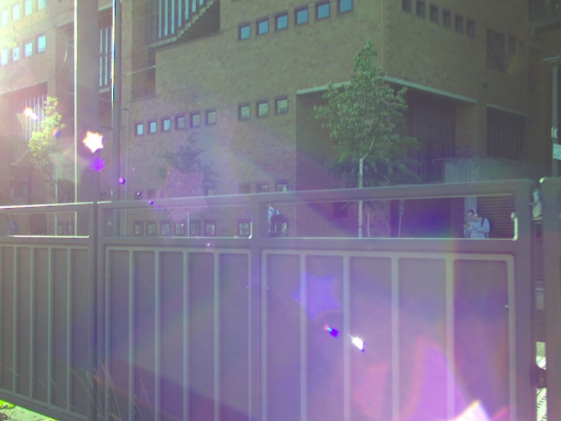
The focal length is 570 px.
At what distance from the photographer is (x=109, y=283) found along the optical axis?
1486cm

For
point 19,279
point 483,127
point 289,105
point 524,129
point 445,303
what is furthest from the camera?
point 524,129

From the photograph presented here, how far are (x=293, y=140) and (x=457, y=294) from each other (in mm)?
20128

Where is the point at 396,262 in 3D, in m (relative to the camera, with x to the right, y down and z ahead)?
(2.79, 1.24, 14.83)

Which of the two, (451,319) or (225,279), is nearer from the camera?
(451,319)

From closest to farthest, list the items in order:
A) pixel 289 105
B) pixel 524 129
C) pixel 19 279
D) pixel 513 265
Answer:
pixel 513 265, pixel 19 279, pixel 289 105, pixel 524 129

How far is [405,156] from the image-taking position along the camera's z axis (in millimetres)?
26594

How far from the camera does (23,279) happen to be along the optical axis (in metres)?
15.5

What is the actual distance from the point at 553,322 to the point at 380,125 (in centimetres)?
672

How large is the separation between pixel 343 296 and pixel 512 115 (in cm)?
2953

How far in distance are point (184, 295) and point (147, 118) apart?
26025 millimetres

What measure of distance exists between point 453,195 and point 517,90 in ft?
26.4

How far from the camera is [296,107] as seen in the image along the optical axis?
30587mm

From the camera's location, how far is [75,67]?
2.32 m

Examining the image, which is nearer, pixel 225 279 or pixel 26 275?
pixel 225 279

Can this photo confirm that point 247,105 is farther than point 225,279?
Yes

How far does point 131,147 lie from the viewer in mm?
36791

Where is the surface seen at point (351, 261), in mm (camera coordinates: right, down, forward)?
(1785, 1297, 15515)

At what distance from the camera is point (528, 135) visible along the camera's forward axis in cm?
4092

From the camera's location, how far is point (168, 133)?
35.2 meters

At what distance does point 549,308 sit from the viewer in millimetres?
10482

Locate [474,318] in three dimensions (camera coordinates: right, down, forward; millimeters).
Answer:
(2884, 1604, 9359)

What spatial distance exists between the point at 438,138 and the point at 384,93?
20023mm
